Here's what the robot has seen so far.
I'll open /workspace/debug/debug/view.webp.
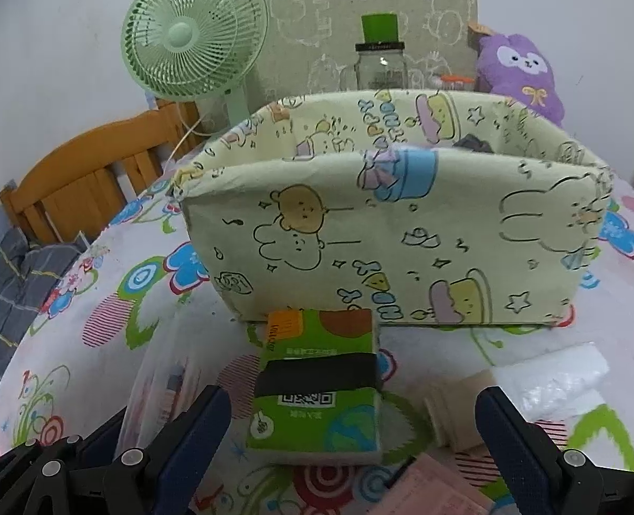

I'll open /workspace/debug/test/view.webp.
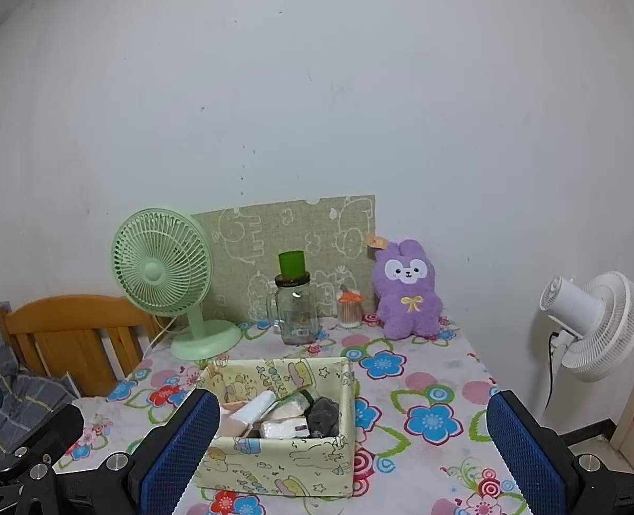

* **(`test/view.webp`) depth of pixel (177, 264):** 21.3 inches
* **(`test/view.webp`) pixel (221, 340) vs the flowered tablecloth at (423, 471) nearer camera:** The flowered tablecloth at (423, 471)
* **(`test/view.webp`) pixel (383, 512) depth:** 9.8 inches
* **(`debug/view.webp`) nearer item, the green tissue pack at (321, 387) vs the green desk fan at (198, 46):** The green tissue pack
